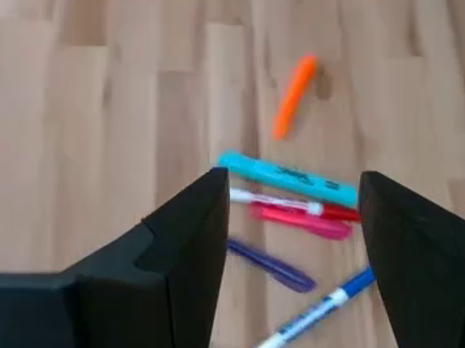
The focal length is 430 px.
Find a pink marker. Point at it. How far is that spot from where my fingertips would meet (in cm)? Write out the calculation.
Where the fingertips would meet: pixel (303, 192), depth ≈ 11.0 cm
Pink marker: pixel (332, 230), depth ≈ 35.6 cm
Forward = object depth - fingertip depth = 35.6 - 11.0 = 24.6 cm
Right of the fingertips ≈ 4.7 cm
Down from the fingertips ≈ 7.5 cm
Straight-line distance = √(forward² + right² + down²) = √(24.6² + 4.7² + 7.5²) = 26.1 cm
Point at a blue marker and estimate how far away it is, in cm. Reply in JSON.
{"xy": [361, 280], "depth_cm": 35.0}
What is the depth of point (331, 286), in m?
0.350
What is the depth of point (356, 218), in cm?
36.6
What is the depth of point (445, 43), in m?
0.458
